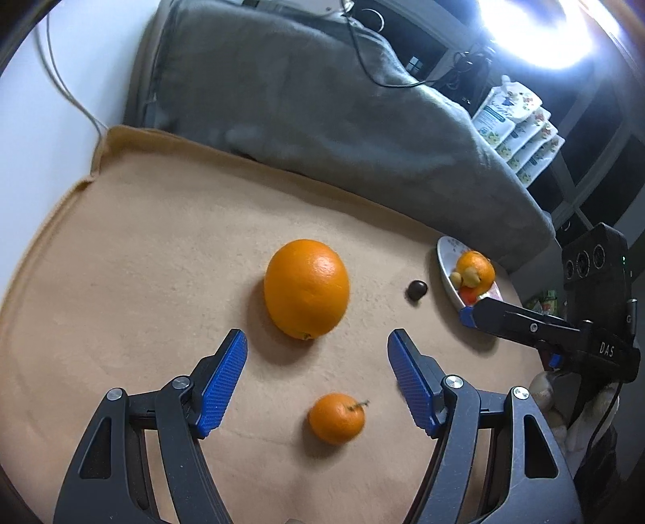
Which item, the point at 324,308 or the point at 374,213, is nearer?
the point at 324,308

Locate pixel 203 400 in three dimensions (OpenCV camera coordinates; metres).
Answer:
(-0.035, 0.041, 0.062)

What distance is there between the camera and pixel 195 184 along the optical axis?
0.22 metres

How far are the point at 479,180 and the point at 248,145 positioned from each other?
1.055 feet

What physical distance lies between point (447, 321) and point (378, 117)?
257mm

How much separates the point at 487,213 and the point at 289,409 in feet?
1.38

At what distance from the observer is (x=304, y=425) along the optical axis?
14.1 cm

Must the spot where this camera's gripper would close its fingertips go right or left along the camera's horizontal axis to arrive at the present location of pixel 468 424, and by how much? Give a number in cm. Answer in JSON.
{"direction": "right", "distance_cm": 4.4}

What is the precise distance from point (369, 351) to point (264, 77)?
0.952 ft

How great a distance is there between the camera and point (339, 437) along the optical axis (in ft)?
0.40

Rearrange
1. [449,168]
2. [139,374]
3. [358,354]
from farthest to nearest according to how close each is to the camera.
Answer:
[449,168]
[358,354]
[139,374]

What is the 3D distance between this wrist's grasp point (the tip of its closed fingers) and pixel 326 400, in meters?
0.05

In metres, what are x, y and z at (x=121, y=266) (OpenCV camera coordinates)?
(-0.147, -0.001, 0.143)

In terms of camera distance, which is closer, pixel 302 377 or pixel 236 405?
pixel 236 405

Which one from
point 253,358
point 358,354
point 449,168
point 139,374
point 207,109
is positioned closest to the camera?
point 139,374

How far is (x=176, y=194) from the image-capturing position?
0.21m

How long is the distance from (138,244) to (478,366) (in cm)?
38.8

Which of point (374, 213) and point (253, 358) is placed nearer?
point (253, 358)

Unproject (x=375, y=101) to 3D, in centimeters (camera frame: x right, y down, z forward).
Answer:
(6.3, -18.0, 22.0)

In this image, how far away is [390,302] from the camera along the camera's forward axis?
0.25 meters

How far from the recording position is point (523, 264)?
0.48 metres

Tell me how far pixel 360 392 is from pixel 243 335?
115mm

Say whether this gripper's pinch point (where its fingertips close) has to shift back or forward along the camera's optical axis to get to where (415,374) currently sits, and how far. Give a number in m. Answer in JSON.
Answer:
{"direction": "back", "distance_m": 0.051}

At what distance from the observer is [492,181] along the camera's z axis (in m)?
0.30

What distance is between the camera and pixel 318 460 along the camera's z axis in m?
0.13

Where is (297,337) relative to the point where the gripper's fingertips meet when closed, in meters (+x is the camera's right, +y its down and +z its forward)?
(-0.014, 0.014, 0.038)

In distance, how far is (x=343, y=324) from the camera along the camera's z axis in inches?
8.18
